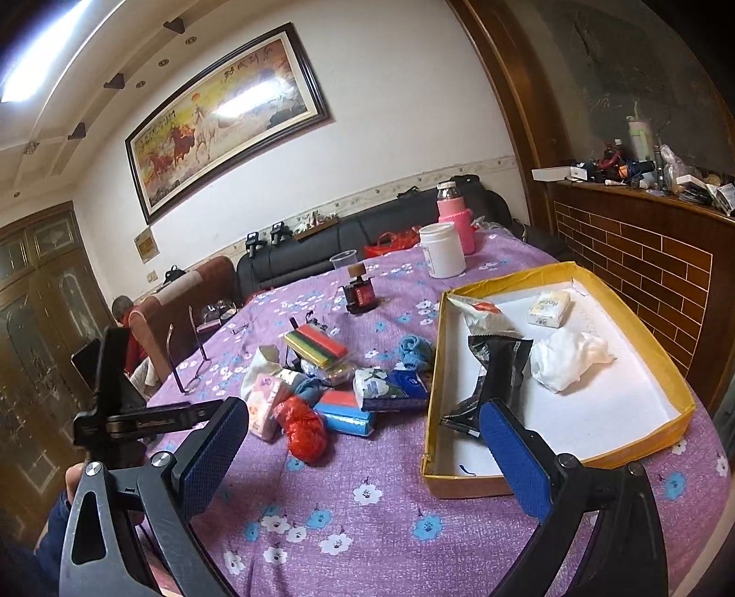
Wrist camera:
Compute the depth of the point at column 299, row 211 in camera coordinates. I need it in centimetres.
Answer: 189 cm
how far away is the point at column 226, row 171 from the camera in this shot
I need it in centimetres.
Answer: 178 cm
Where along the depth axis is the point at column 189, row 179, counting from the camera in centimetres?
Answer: 180 cm
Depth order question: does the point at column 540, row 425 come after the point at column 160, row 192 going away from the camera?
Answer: no
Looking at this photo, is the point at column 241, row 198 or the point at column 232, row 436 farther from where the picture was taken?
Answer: the point at column 241, row 198
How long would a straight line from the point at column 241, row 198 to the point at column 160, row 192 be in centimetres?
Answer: 91 cm
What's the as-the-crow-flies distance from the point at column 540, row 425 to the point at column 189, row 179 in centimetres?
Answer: 257 cm
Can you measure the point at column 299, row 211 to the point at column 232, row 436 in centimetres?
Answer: 201 cm
